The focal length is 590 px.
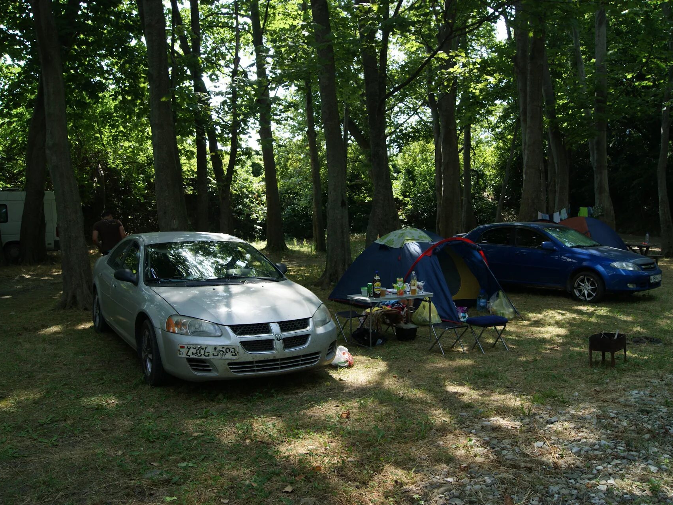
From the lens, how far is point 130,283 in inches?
276

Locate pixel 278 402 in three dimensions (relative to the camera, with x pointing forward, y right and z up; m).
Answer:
(5.67, -0.56, -1.45)

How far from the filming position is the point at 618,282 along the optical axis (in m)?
10.8

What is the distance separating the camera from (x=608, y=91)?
1835cm

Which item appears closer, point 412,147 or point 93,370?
point 93,370

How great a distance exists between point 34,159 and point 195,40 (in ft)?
19.7

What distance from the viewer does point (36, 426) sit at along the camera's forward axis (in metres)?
5.05

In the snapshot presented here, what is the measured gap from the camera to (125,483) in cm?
392

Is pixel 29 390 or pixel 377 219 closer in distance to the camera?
pixel 29 390

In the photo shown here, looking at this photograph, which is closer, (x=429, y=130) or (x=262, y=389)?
(x=262, y=389)

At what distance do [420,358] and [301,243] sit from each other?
23967 mm

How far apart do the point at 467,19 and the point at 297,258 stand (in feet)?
35.4

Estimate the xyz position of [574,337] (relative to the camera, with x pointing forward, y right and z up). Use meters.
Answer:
(8.40, 3.39, -1.21)

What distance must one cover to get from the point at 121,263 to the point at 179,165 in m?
8.94

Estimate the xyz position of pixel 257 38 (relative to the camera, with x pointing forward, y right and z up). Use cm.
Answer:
(1887, -255, 690)

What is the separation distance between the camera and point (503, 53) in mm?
17212

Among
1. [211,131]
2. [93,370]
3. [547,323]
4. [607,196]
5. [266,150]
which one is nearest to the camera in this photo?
[93,370]

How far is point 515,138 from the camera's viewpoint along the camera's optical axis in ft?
90.3

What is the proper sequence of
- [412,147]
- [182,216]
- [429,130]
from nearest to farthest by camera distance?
[182,216]
[429,130]
[412,147]

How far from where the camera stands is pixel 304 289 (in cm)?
682

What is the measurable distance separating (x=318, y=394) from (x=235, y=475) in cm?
192

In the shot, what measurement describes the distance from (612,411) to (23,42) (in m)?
14.7

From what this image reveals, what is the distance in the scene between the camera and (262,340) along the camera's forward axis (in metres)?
5.66
